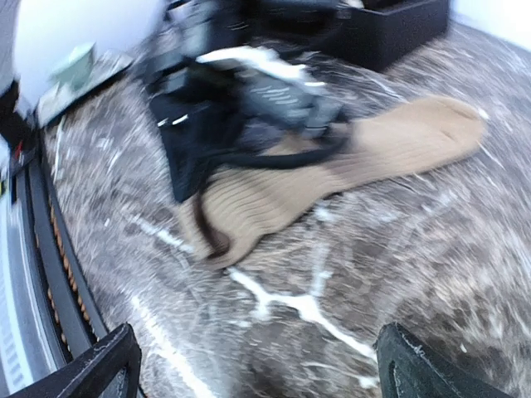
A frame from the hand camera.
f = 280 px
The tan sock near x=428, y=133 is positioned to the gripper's right.
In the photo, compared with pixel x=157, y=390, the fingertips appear higher.
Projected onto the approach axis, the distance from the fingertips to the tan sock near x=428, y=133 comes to 6.1 inches.
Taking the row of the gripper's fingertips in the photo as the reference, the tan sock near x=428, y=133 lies above it.
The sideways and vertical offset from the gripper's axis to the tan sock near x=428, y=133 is 5.8 inches to the right and 1.9 inches up.
